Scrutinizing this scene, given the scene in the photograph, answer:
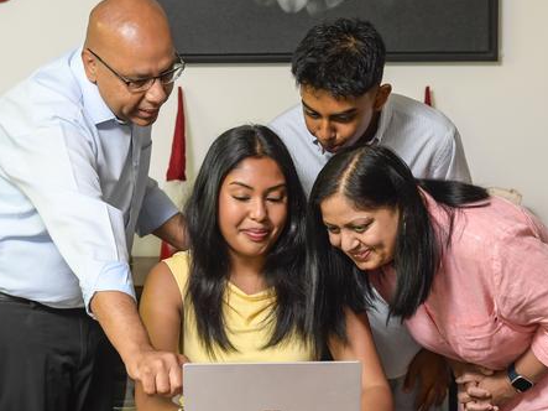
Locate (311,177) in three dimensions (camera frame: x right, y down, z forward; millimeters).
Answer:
(80, -60, 2395)

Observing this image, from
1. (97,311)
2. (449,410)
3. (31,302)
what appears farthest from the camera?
(449,410)

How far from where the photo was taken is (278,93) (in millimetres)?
3149

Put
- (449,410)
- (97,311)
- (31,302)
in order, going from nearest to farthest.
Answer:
1. (97,311)
2. (31,302)
3. (449,410)

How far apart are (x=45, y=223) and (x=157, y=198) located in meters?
0.53

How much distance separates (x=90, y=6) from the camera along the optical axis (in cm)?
314

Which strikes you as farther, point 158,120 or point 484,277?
point 158,120

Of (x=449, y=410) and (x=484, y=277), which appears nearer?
(x=484, y=277)

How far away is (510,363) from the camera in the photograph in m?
2.15

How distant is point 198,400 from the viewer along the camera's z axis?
1657 mm

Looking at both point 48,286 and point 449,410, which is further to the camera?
point 449,410

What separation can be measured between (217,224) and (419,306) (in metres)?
0.41

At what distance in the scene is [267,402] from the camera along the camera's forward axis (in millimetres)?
1671

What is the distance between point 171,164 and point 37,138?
1.20 meters

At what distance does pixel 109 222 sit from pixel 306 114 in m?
0.51

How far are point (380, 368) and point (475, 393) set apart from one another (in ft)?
0.80

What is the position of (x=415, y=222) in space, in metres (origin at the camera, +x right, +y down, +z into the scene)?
(0.25, 0.03, 1.94)

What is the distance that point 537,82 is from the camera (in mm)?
3145

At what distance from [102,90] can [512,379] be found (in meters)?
0.95

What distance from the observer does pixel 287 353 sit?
208cm

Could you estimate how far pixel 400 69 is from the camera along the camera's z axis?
313cm

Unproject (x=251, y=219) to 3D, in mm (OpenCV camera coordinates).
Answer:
(-41, 26, 2037)

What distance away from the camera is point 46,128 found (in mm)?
1972
